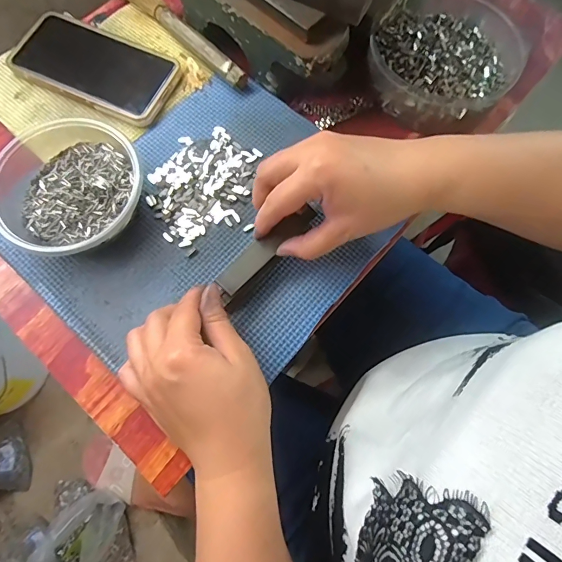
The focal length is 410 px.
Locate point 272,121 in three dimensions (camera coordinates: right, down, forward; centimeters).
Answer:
(-0.8, -15.0, 37.9)

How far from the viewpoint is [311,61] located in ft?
1.059

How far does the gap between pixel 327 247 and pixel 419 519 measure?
173mm

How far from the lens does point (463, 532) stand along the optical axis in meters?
0.178

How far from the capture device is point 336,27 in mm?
323

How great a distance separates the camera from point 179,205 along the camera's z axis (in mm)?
343

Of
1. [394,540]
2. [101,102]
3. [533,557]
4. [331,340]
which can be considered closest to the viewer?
[533,557]

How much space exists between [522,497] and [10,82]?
1.664ft

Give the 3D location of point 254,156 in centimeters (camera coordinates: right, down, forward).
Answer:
(-2.4, -11.3, 36.3)

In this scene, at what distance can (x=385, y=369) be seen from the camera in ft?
1.276

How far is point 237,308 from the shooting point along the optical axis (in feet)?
1.053

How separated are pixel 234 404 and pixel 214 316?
64 millimetres

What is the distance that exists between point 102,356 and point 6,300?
0.337ft

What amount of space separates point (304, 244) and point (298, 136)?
0.132 metres

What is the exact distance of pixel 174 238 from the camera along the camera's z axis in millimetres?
337

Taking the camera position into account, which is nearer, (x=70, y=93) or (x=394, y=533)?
(x=394, y=533)

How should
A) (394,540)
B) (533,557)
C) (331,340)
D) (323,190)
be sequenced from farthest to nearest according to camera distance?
(331,340) → (323,190) → (394,540) → (533,557)

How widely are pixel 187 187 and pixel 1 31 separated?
0.410 metres

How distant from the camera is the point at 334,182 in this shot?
25.5 cm

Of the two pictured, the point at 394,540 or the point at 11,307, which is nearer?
the point at 394,540

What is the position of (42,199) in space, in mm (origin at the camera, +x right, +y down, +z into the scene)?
(-192, -66, 321)

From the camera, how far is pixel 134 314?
32.2 centimetres
